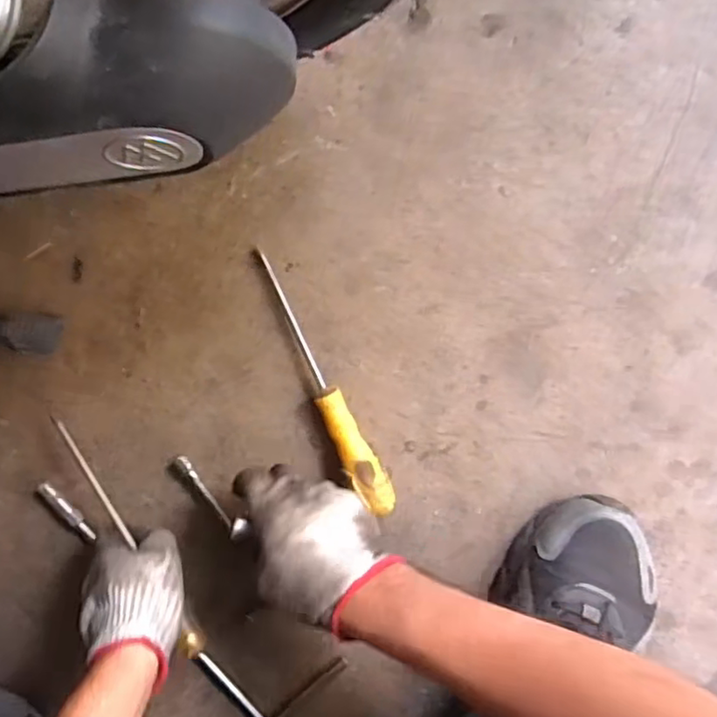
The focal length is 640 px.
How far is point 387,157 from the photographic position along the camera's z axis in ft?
1.823

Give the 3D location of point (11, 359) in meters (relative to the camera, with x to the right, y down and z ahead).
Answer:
(-0.322, 0.002, 0.558)

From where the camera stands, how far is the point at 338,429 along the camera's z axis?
20.53 inches

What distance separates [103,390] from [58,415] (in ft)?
0.158

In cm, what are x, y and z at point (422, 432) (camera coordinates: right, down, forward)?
(5.1, 6.5, 54.5)

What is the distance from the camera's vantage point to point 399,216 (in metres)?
0.552

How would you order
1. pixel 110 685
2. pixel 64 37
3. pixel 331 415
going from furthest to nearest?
1. pixel 331 415
2. pixel 110 685
3. pixel 64 37

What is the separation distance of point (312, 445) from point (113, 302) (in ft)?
0.732

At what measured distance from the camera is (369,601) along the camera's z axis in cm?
39.3

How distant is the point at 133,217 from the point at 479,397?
34.6 cm

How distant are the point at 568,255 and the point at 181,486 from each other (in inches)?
15.16

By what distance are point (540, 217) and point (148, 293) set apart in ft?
1.123

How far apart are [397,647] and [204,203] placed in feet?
1.304

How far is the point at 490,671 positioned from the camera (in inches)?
13.48

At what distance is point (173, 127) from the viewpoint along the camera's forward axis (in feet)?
0.953

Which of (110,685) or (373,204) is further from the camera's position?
(373,204)

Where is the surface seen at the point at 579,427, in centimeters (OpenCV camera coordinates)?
(17.8, 5.9, 54.3)

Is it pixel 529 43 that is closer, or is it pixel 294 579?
pixel 294 579

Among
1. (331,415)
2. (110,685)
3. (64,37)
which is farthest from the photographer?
(331,415)

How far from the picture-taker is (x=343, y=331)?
550 mm

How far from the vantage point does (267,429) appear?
55.7 cm

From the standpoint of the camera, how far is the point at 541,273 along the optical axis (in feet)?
1.784

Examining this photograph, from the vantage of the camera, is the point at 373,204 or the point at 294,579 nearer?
the point at 294,579
